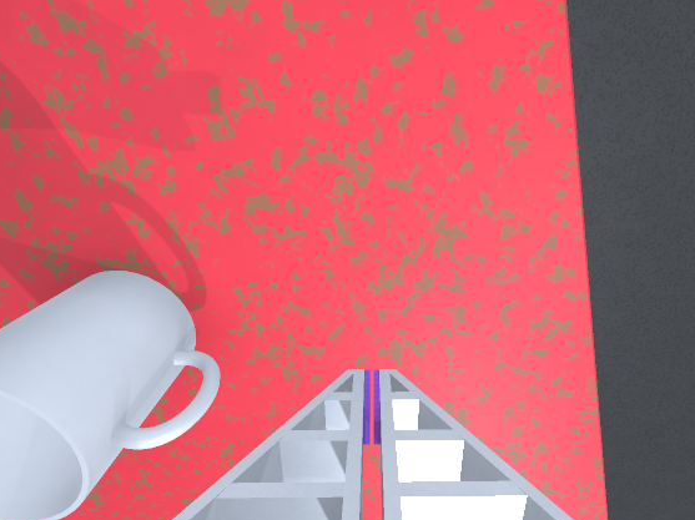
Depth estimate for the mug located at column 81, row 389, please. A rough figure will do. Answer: 18 cm
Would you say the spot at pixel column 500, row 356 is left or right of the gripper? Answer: right
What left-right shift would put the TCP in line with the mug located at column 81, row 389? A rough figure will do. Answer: left by 14 cm
